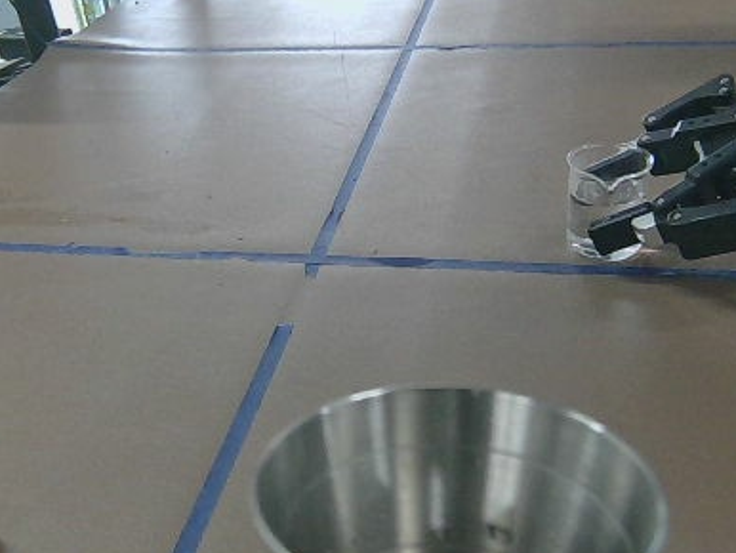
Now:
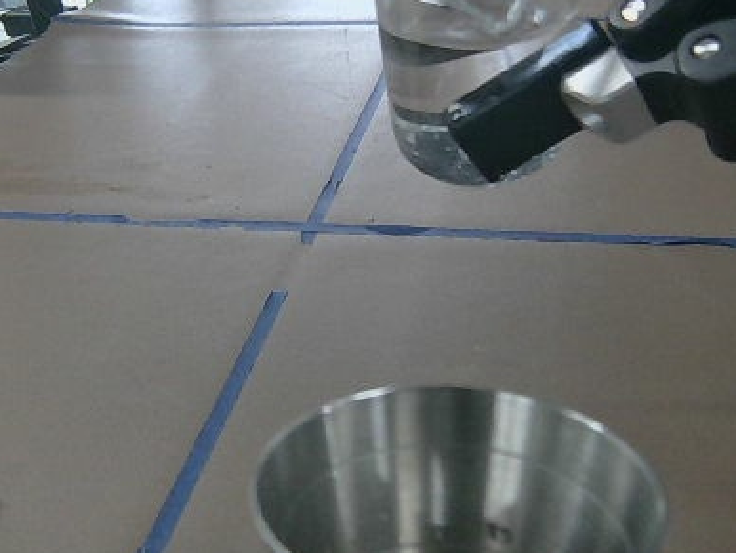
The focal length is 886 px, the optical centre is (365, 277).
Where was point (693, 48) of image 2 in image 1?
moved
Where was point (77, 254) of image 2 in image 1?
[79, 287]
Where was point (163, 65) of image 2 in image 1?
[160, 92]
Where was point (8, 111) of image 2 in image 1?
[6, 139]
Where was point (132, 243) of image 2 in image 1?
[135, 275]
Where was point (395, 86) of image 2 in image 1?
moved
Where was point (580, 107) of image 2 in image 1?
moved
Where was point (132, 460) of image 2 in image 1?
[141, 502]
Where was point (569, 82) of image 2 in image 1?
moved
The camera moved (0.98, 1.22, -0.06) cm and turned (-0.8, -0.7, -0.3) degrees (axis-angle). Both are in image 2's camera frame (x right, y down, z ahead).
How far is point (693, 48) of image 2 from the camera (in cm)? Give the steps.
In image 1: it moved, so can't triangulate
Depth ~ 15.6 cm
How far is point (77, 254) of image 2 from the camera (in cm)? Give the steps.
In image 1: (79, 287)
Lens distortion: small
Corrected for the turn = (79, 287) rotated by (0.8, 0.7, 0.3) degrees = (91, 273)
Disparity in y = 273 - 254 = 19 px
Pixels from centre = 273 - 277 = -4 px
Depth = (focal length * move down - pixels from centre * move ahead) / disparity = (886 * 1.22 - (-4) * (-0.06)) / 19 = (1080.92 - 0.24) / 19 = 1080.68 / 19 = 56.9 cm
